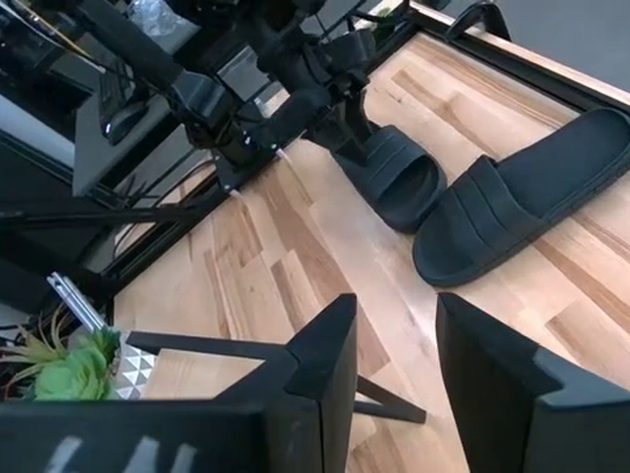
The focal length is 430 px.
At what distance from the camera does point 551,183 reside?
0.378 metres

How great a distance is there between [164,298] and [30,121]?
333.7 centimetres

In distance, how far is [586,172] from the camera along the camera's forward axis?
0.364m

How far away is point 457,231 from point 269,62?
0.245 metres

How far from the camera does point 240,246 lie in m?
0.677

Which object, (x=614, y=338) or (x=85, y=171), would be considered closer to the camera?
(x=614, y=338)

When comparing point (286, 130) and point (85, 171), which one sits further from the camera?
point (85, 171)

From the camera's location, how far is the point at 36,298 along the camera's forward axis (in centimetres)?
80.8

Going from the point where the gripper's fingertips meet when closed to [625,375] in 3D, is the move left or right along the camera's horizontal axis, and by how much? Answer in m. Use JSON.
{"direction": "right", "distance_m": 0.212}

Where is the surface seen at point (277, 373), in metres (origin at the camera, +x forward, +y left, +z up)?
(0.066, 0.005, -0.021)

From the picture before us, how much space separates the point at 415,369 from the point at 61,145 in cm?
377.7

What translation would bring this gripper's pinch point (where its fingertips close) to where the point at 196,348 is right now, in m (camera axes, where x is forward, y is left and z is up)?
(0.210, 0.107, -0.062)

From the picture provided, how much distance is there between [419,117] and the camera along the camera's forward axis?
58.8cm

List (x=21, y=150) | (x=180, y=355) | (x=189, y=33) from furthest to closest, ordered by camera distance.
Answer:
(x=21, y=150) > (x=189, y=33) > (x=180, y=355)

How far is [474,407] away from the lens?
77 millimetres

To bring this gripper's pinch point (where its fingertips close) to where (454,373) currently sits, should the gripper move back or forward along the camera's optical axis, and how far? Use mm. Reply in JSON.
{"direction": "back", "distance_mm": 20}

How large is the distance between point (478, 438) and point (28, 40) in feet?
13.321

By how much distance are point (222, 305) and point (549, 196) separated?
17.75 inches

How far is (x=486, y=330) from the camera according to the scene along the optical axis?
0.079 metres

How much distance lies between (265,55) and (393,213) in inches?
8.37

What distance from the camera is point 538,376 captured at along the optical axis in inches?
2.41

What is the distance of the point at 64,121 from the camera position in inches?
139.84

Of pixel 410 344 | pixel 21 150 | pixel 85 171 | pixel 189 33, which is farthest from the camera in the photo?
pixel 21 150

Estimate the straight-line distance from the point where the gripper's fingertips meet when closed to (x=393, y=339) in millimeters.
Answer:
341

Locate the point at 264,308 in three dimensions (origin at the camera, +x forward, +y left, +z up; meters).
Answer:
(0.571, 0.064, -0.094)

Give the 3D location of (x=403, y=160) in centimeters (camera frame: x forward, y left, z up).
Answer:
(48.8, -10.4, 8.7)
